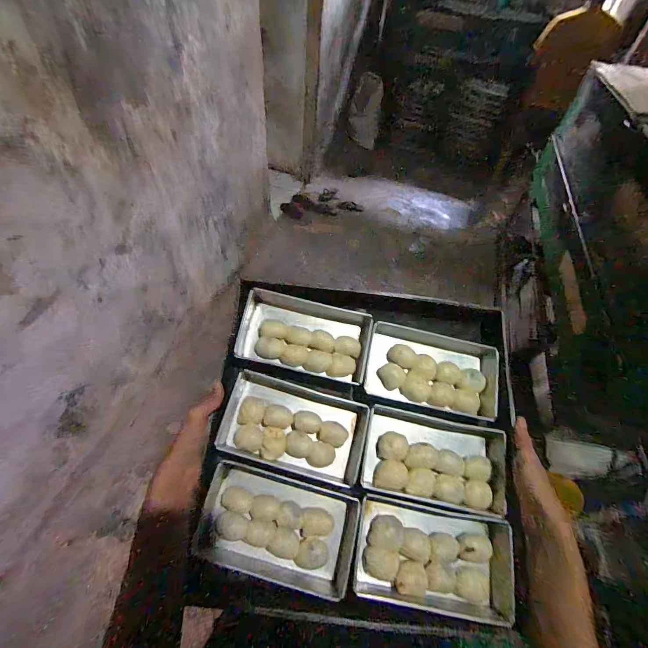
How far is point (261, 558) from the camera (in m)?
0.421
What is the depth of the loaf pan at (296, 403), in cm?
50.2
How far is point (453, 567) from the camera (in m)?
0.415
